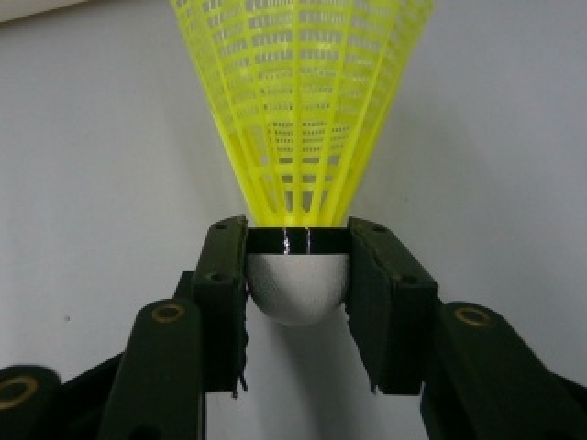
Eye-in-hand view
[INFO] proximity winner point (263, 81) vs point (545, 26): point (263, 81)
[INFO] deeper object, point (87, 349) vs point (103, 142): point (103, 142)
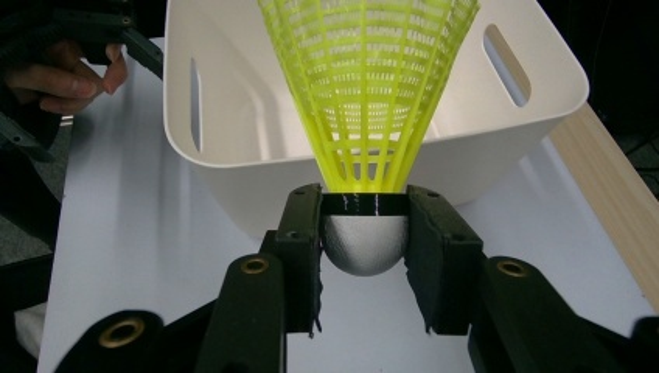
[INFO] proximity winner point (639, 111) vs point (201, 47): point (201, 47)
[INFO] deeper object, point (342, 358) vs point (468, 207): point (468, 207)
